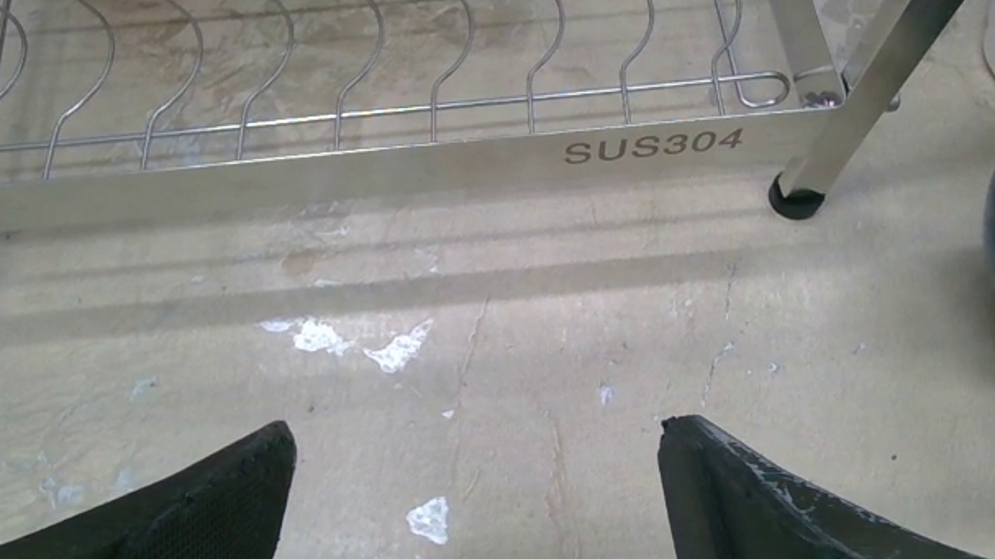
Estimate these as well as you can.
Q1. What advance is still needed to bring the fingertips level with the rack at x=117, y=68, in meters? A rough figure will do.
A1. 0.25m

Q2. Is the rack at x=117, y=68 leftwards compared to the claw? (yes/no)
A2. yes

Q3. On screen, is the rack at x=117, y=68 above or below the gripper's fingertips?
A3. above

